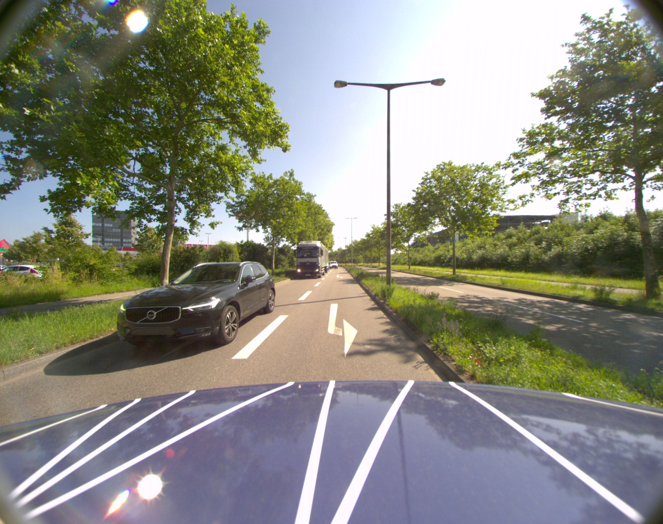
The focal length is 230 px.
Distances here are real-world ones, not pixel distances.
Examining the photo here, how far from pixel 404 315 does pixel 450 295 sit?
7.85 m

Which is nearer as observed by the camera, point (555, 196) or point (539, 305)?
point (539, 305)

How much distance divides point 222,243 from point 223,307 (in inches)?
984

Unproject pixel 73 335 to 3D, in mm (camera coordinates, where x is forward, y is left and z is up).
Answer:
(4630, 5167, -1408)

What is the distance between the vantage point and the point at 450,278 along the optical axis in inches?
802

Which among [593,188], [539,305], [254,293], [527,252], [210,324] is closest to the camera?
[210,324]

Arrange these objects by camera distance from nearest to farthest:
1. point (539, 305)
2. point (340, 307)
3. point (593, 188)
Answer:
point (340, 307) → point (539, 305) → point (593, 188)

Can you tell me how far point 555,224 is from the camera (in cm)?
3047

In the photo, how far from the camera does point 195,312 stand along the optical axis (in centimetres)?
397

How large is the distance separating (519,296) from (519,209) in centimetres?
518

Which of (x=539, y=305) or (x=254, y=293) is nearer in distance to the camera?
(x=254, y=293)

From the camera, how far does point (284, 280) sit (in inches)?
787

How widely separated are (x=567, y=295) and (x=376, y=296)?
334 inches

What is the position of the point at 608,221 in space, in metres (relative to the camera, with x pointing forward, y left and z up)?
(24.10, -28.58, 4.40)

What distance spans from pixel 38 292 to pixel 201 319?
13.1 meters

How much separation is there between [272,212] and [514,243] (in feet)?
113

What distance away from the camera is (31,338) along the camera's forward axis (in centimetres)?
438

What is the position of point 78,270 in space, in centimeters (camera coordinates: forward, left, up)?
(1277, 1396, -33)

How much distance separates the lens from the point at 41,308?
928 centimetres

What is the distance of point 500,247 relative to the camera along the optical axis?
1387 inches

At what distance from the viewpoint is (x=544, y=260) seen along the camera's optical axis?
24768 mm

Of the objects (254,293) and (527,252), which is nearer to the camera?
(254,293)

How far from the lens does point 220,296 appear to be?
460 centimetres
